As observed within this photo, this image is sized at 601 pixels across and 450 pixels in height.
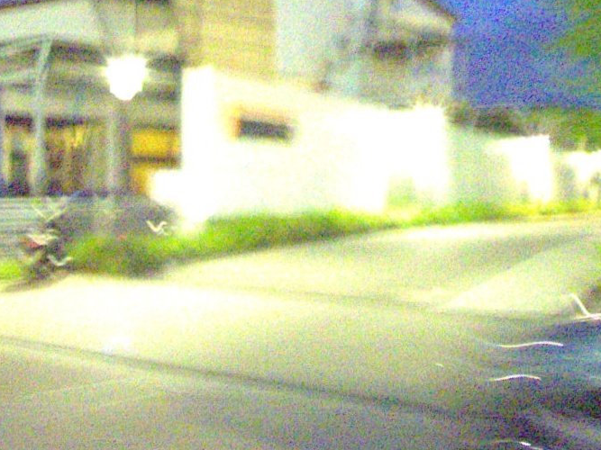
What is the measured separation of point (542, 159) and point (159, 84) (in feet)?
72.1

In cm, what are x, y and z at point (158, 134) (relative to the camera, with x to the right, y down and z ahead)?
(-655, -407, 4123)

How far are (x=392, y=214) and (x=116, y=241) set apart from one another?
1246 cm

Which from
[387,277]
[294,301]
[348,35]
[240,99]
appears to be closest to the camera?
[294,301]

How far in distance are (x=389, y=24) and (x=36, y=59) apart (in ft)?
53.5

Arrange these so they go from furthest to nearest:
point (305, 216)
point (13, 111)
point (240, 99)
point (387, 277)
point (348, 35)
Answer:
1. point (348, 35)
2. point (13, 111)
3. point (305, 216)
4. point (240, 99)
5. point (387, 277)

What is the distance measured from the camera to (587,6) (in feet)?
51.1

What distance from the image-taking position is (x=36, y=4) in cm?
3588

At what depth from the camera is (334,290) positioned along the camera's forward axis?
13520 millimetres

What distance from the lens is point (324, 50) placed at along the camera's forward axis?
41.5 metres

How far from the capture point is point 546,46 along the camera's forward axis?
49.5ft

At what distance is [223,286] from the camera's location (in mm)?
14086

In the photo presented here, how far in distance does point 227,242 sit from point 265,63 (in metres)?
21.7

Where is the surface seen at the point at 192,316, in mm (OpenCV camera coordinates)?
(-1354, 1127, 11331)

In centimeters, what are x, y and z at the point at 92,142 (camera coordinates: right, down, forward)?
(-949, -367, 4044)

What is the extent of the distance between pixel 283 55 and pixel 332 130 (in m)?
15.6

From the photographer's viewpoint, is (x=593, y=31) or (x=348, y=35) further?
(x=348, y=35)

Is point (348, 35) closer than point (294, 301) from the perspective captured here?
No

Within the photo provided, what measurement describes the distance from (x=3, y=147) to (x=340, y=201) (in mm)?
16545

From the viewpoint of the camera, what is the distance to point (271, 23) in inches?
1539

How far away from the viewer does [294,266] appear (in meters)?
16.5

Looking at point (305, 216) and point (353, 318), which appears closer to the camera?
point (353, 318)

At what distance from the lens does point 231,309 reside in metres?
11.9
